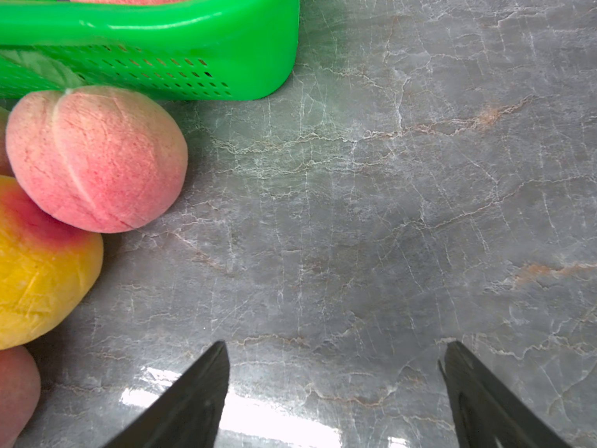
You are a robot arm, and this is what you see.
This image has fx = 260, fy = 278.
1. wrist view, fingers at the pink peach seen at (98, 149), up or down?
up
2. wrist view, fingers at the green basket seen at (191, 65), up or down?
up
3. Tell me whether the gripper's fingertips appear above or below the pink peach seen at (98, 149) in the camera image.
below
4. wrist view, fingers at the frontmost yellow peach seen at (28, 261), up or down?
up
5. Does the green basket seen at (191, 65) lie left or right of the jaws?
left
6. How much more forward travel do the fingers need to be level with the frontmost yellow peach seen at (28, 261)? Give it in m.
approx. 0.03 m
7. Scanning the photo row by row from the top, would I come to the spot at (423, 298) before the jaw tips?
yes
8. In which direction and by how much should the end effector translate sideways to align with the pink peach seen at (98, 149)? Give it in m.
0.11 m left
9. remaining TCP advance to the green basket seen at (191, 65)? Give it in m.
approx. 0.10 m
